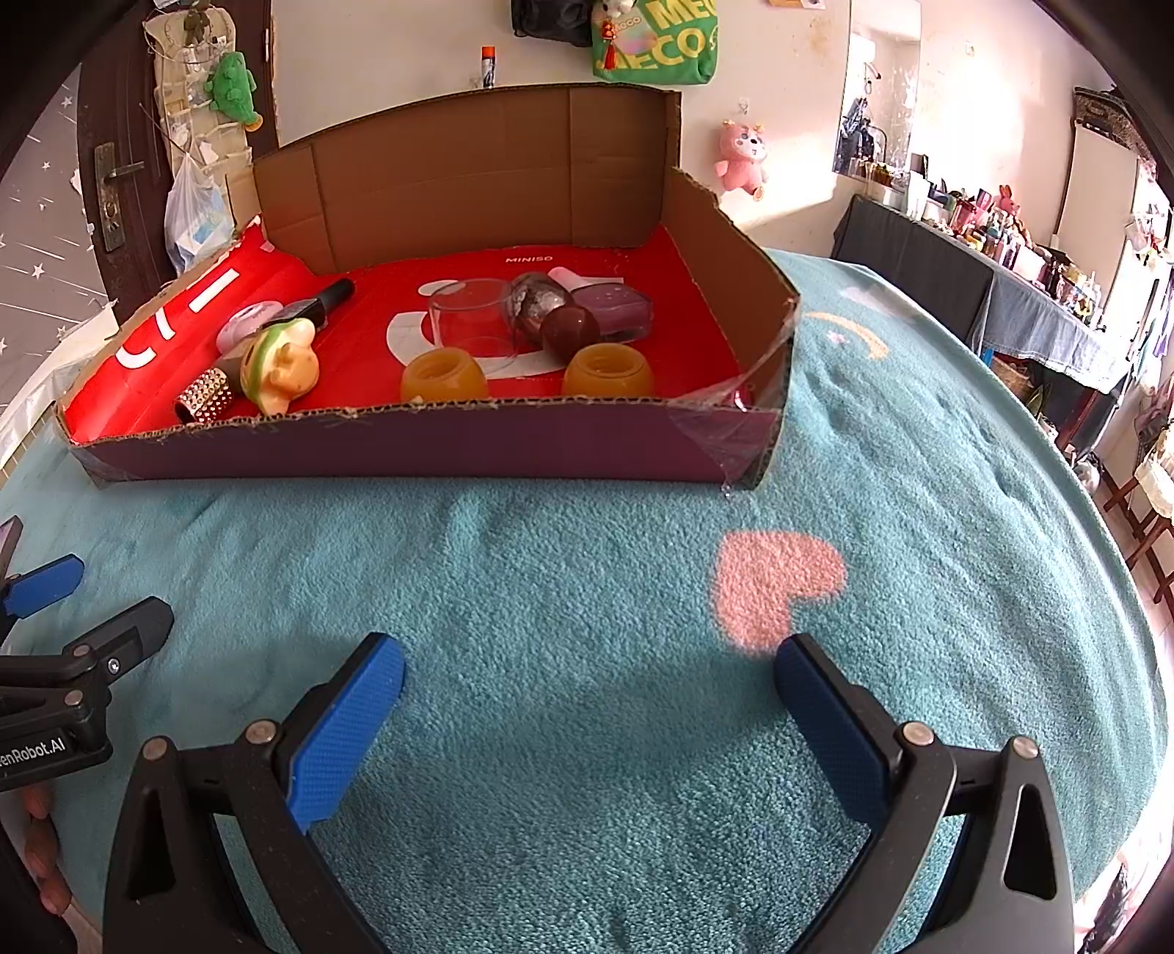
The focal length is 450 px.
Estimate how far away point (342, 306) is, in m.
0.255
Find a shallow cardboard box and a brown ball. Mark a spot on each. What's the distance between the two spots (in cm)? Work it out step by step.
Shallow cardboard box: at (572, 164), depth ≈ 25.9 cm
Brown ball: at (569, 329), depth ≈ 18.2 cm
Offset in the image plane ≈ 17.6 cm
Depth offset = 25.9 - 18.2 = 7.7 cm
Straight-line distance = √(offset in the image plane² + depth offset²) = √(17.6² + 7.7²) = 19.2 cm
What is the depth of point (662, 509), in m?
0.146
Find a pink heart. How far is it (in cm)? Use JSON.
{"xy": [764, 568], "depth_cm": 13.0}
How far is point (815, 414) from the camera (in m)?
0.183
